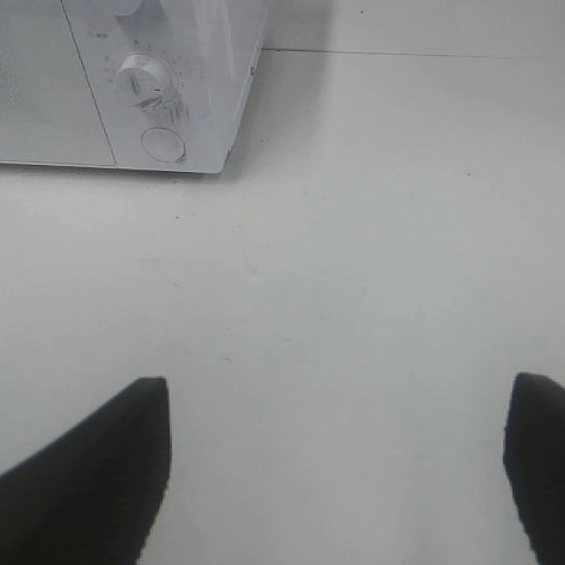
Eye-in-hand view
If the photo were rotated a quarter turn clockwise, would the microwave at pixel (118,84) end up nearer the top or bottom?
top
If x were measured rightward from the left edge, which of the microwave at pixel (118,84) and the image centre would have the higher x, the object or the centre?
the centre
